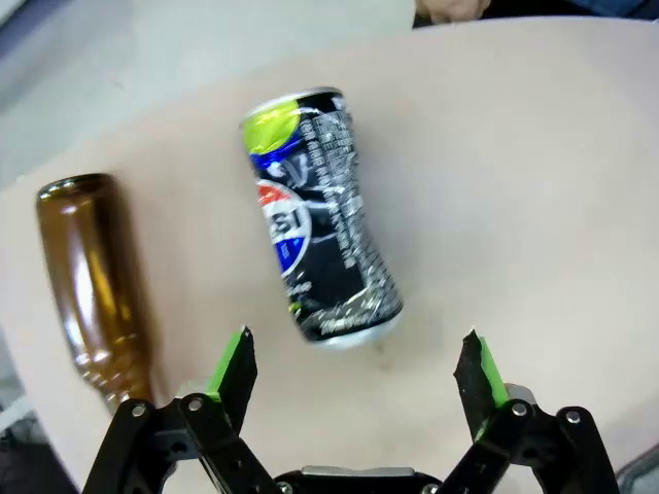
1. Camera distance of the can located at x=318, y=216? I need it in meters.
roughly 0.156 meters
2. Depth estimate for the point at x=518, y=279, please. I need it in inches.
roughly 7.6 inches
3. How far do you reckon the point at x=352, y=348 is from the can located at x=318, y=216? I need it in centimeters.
roughly 8.9 centimeters
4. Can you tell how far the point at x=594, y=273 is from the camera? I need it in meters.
roughly 0.189 meters
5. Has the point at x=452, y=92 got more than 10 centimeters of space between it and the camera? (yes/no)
yes
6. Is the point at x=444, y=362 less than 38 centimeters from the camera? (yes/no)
yes
